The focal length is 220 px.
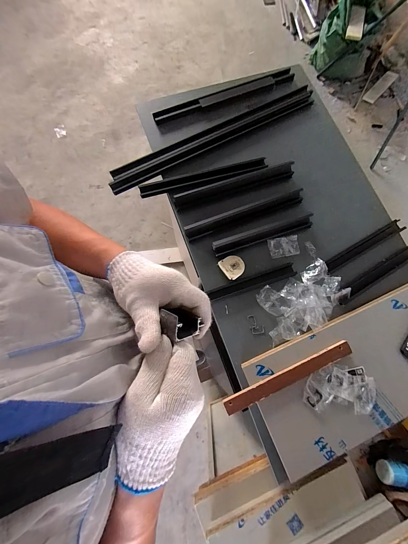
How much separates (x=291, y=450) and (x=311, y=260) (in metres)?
0.501

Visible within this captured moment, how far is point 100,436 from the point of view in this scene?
16.8cm

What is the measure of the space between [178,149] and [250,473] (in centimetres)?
99.5

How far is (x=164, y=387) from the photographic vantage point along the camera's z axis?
0.226 m

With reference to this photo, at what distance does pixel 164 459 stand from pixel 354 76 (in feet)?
9.090

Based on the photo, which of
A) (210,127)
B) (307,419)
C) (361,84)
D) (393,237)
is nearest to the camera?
(307,419)

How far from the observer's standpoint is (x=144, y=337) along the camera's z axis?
0.783 ft

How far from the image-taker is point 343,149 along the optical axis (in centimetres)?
73.7

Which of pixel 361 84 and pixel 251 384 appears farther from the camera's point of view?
pixel 361 84

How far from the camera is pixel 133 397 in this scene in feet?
0.723

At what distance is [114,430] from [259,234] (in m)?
0.593

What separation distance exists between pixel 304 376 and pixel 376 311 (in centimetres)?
29.5

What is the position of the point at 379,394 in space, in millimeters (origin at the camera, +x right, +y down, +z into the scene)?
(455, 315, 540)

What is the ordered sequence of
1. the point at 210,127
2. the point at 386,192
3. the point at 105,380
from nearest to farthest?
the point at 105,380
the point at 210,127
the point at 386,192

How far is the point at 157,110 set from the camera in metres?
0.803

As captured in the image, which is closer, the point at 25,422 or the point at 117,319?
the point at 25,422

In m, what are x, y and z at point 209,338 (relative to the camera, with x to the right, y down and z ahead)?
(0.040, 0.397, 1.308)

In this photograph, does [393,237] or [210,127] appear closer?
[393,237]

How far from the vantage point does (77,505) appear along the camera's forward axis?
0.521 ft

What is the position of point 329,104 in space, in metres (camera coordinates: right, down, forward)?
(1.075, -1.420, 1.838)

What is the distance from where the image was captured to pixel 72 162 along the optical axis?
5.654 ft

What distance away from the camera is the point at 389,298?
2.005ft

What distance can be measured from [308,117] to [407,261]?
23.59 inches
